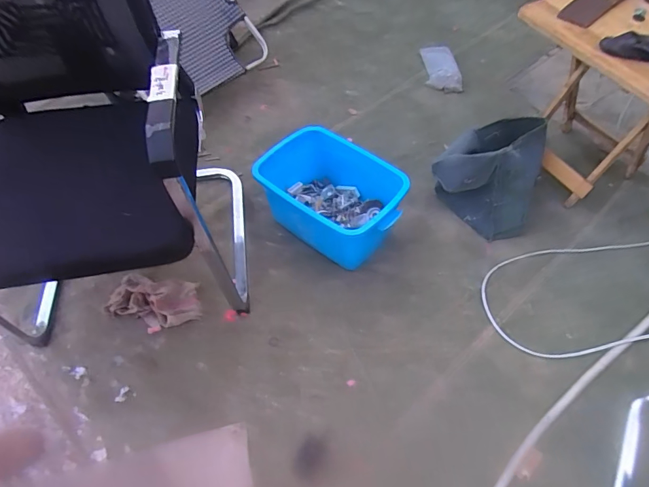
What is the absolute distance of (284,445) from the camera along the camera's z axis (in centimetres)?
95.8

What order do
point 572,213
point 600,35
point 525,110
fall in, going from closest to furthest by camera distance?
point 600,35 → point 572,213 → point 525,110

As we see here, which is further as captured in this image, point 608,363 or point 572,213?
point 572,213

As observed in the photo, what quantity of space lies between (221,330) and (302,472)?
40.6cm

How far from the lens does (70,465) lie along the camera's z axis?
0.97 meters

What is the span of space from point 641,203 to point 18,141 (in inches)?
67.34

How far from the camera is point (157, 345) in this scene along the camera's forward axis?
3.686ft

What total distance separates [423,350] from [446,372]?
0.08 m

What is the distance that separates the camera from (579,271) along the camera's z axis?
3.742ft

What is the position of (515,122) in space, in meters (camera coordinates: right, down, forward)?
(0.583, -0.369, 1.237)

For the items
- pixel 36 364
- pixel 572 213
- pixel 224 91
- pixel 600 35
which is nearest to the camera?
pixel 600 35

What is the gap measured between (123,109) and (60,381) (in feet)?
2.27

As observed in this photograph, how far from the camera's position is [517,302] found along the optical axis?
1114 mm

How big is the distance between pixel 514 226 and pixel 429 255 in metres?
0.26

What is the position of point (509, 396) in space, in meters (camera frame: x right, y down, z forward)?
(0.445, 0.366, 0.974)

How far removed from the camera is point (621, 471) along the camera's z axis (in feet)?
2.83

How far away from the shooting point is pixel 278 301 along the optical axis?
45.72 inches

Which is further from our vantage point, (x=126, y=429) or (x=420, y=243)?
(x=420, y=243)

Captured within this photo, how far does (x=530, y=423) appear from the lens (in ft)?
3.04

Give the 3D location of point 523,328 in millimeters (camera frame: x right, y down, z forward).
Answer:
(526, 226, 1074)

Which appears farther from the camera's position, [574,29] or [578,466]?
[574,29]

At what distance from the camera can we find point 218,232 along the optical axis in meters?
1.26

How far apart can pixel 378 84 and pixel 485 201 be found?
2.336ft
